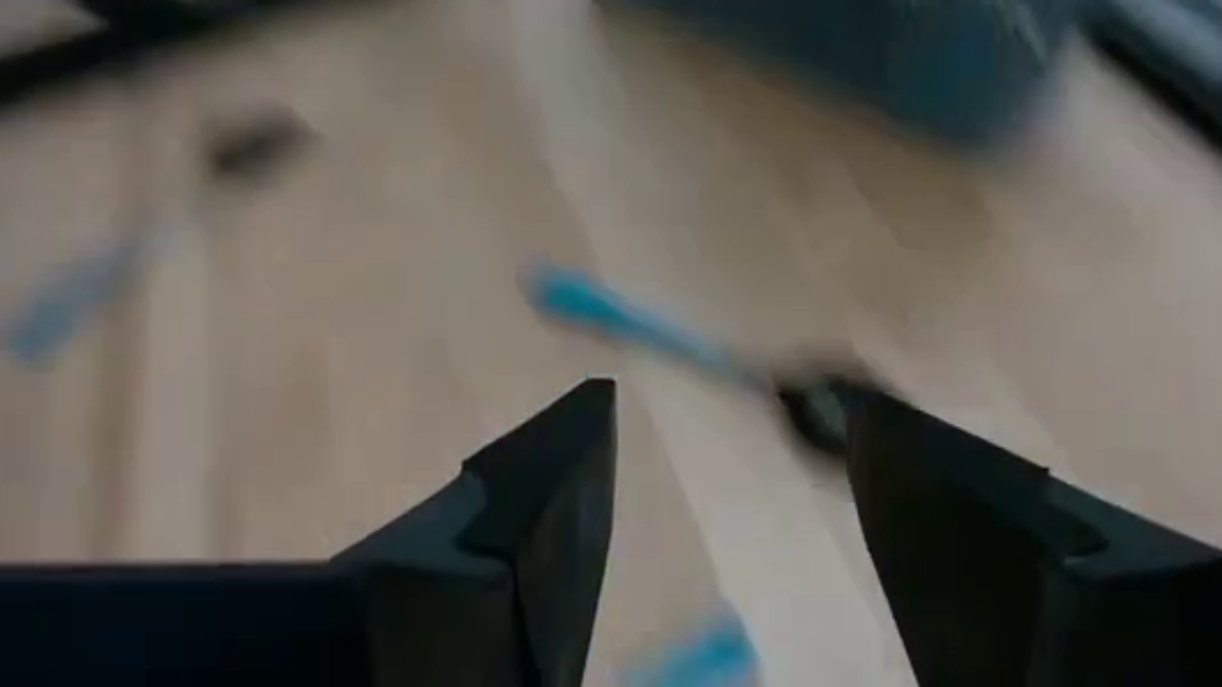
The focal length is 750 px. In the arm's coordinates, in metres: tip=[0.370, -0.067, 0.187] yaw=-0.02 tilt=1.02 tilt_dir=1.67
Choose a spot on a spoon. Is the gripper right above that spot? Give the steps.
Spoon: at (662, 346)
Where the gripper would land: (795, 656)
Error right in the image ≈ -0.047 m
Error up in the image ≈ 0.127 m
Image right, in the arm's axes = (cos(yaw), sin(yaw)) = (cos(-0.02), sin(-0.02)) = (1.000, -0.020)
Image up, in the arm's axes = (-sin(yaw), cos(yaw)) = (0.020, 1.000)
Move = error right · image right + error up · image up = -0.047 · (1.000, -0.020) + 0.127 · (0.020, 1.000) = (-0.044, 0.128) m
Target = tip + move = (0.370, -0.067) + (-0.044, 0.128) = (0.326, 0.061) m
Length of the move = √((-0.044)² + 0.128²) = 0.135 m
Lined up (within 0.02 m)? 0.135 ≥ 0.02, so no
